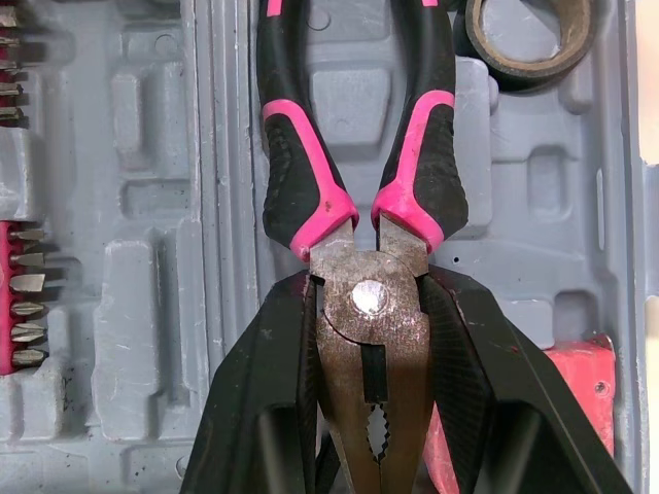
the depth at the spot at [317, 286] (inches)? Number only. 3.5
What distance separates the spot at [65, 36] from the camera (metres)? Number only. 0.137
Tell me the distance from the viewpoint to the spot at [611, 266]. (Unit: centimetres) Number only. 12.5
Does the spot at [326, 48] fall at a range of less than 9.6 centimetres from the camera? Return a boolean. false
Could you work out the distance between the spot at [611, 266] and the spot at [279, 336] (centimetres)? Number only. 11.2
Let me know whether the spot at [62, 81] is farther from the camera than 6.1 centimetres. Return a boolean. true
